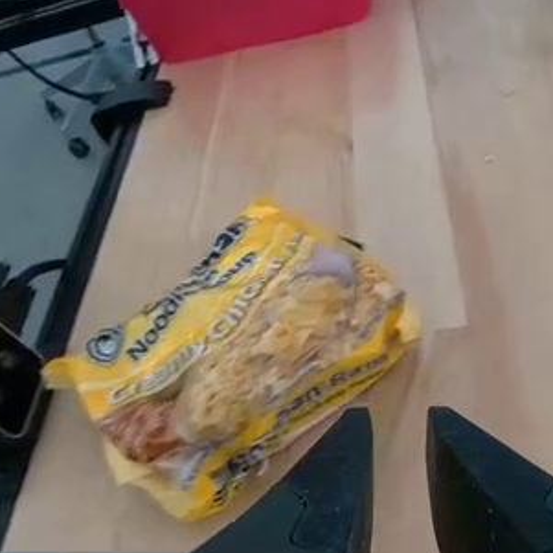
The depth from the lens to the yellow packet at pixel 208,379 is 21.2 centimeters.
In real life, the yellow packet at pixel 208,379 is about 12.3 centimeters long.
